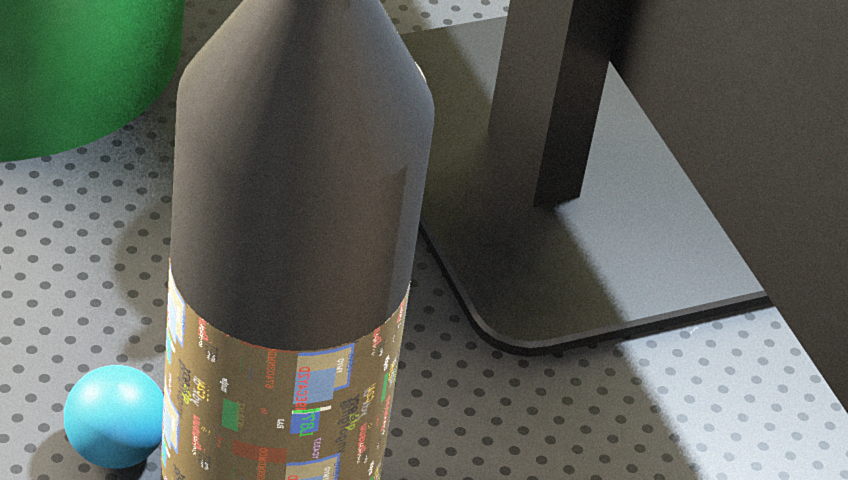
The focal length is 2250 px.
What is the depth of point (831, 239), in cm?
86.7
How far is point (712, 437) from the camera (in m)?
0.990
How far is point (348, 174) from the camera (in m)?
0.737
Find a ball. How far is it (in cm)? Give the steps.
Position in the image: (114, 416)
Endpoints: (114, 365), (114, 468)
Size in pixels = 468 − 365 = 103 px
Physical size ≈ 4.2 cm
Depth = focal length × physical size ÷ size in pixels = 2250 × 4.2 ÷ 103 = 91.7 cm
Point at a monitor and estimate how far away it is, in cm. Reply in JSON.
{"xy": [622, 200], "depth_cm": 107.8}
